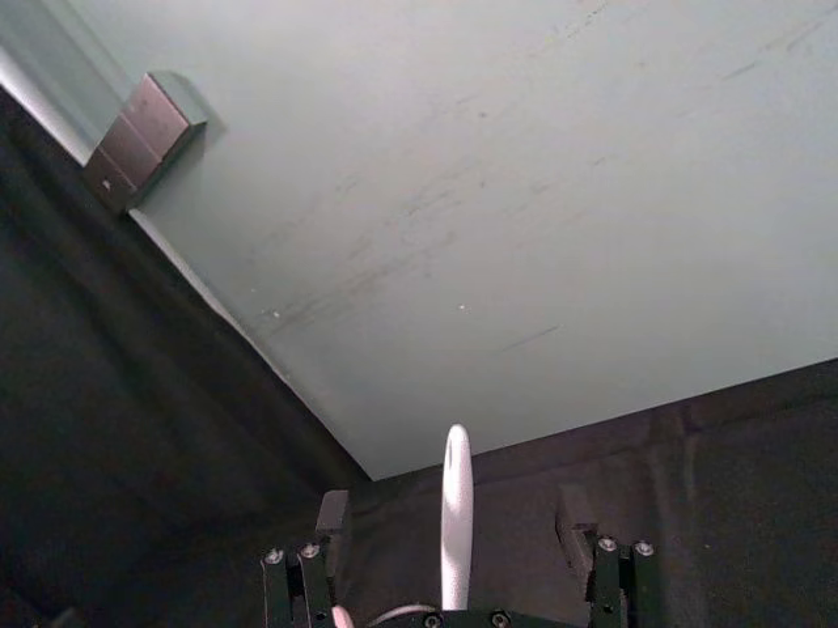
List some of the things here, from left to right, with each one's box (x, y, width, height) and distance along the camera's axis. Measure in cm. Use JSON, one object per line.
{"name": "black cloth", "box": [0, 90, 368, 525], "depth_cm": 87.2}
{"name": "brown metal block", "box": [82, 72, 124, 141], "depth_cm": 73.6}
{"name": "black cloth", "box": [93, 361, 745, 266], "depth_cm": 30.1}

